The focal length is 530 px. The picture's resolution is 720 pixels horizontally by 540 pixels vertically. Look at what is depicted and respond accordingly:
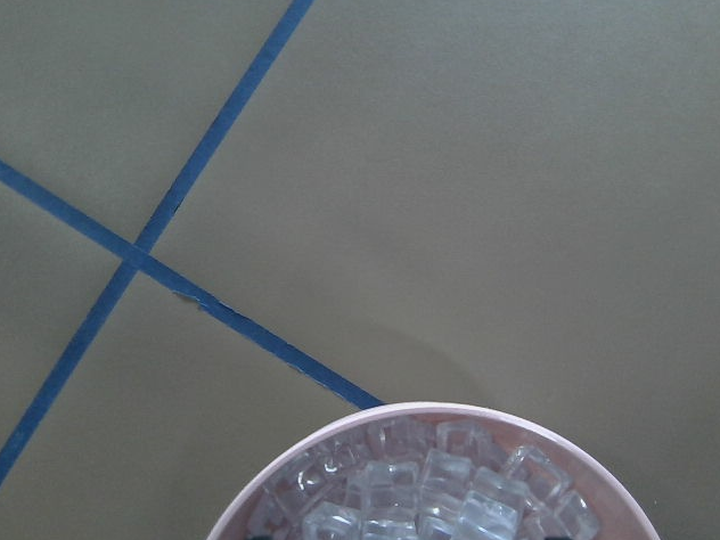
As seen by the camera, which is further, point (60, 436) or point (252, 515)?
point (60, 436)

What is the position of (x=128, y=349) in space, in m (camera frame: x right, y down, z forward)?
(-0.132, 0.045, 0.299)

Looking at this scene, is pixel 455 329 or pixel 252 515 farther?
pixel 455 329

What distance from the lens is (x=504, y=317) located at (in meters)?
0.307

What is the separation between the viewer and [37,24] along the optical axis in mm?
304

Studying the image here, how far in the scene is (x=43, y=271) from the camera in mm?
300

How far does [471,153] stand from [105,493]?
0.286 m

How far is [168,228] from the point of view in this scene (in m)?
0.302

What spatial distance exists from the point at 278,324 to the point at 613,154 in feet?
0.724

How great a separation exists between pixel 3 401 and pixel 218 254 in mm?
146

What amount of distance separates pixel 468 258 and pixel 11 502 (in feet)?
0.964

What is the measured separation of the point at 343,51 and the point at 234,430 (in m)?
0.228

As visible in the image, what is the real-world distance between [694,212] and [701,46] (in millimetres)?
101

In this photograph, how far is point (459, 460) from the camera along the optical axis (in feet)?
0.802

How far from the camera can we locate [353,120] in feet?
1.010

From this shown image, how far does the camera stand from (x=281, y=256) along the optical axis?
0.304 metres

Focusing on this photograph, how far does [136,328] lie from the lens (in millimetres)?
300

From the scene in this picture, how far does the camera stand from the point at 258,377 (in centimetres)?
30.1

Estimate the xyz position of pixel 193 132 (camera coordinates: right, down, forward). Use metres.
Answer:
(-0.096, -0.079, 0.305)

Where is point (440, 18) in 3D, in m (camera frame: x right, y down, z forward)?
(0.048, -0.149, 0.311)
